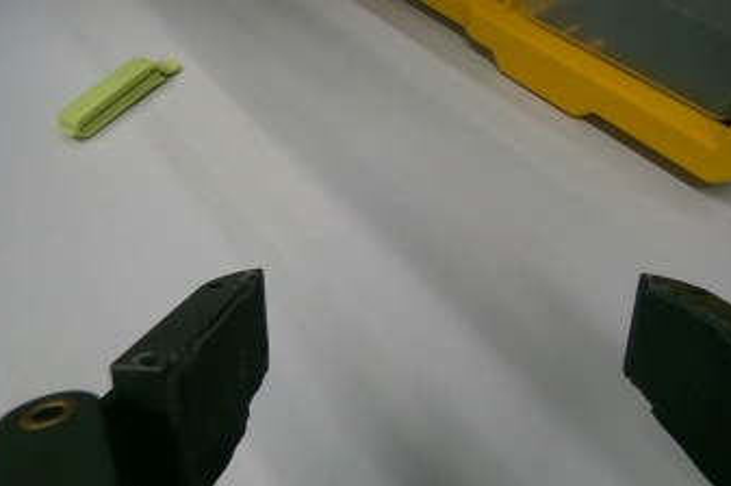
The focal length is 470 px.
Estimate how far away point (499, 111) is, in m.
0.23
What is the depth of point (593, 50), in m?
0.21
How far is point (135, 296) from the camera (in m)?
0.17
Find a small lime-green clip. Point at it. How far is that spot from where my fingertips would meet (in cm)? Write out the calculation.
Where the fingertips would meet: at (438, 287), depth ≈ 11.2 cm
Small lime-green clip: at (142, 74), depth ≈ 23.3 cm
Forward = object depth − fingertip depth = 23.3 − 11.2 = 12.1 cm
Right of the fingertips ≈ -13.8 cm
Down from the fingertips ≈ -9.9 cm
Straight-line distance = √(forward² + right² + down²) = √(12.1² + (-13.8)² + (-9.9)²) = 20.9 cm
